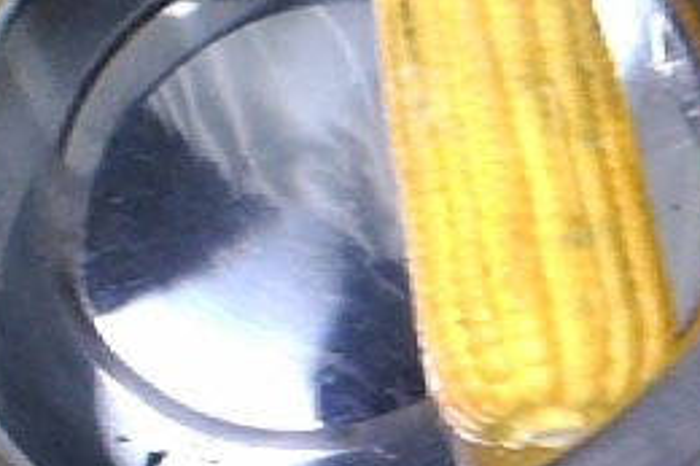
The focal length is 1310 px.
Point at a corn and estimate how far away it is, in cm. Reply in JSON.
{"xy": [537, 270], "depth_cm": 22.4}
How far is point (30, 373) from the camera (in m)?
0.307
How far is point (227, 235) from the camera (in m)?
0.333
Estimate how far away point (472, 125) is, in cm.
24.1
